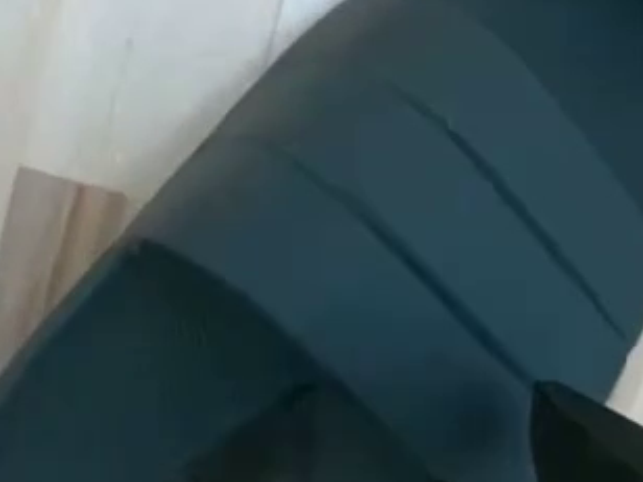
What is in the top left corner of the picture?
It is a pale surface that looks like wood.
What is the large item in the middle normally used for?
Wearing on the foot, it appears
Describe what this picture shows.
A close-up of a dark blue-grey item with a wide grooved band, which looks like a slide sandal, on a pale wood-look surface.
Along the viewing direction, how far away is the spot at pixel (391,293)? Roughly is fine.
It's about 4 inches away.
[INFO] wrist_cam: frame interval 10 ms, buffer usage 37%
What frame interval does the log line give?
10 ms
